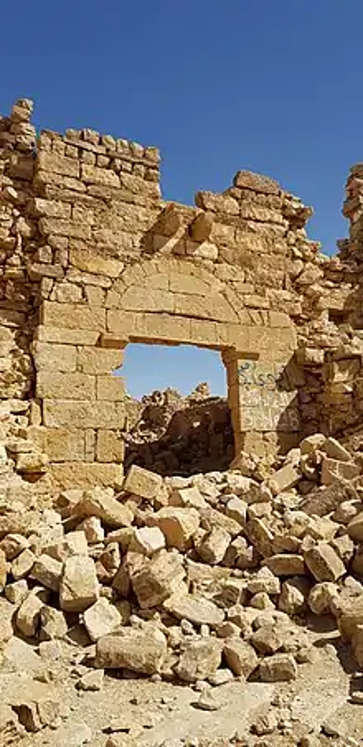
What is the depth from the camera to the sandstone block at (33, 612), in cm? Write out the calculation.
Edge pixels: (40, 587), (23, 636)
Physical span across the view ≈ 32.2 cm
Span in the image = √((40 − 23)² + (636 − 587)²) = 52 px
Focal length ≈ 600 px
Distance from the camera = focal length × physical span ÷ span in the image = 600 × 32.2 ÷ 52 = 371.5 cm
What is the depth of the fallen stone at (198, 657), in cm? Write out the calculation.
Edge pixels: (177, 662), (221, 662)
Physical span across the view ≈ 23.8 cm
Span in the image = 221 − 177 = 44 px
Distance from the camera = focal length × physical span ÷ span in the image = 600 × 23.8 ÷ 44 = 324.5 cm
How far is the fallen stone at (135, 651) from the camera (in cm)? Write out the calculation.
Edge pixels: (95, 651), (166, 651)
Physical span across the view ≈ 38.9 cm
Span in the image = 166 − 95 = 71 px
Distance from the camera = focal length × physical span ÷ span in the image = 600 × 38.9 ÷ 71 = 328.7 cm
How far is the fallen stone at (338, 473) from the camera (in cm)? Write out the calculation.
Edge pixels: (321, 471), (359, 471)
Physical span across the view ≈ 36.2 cm
Span in the image = 359 − 321 = 38 px
Distance from the camera = focal length × physical span ÷ span in the image = 600 × 36.2 ÷ 38 = 571.6 cm
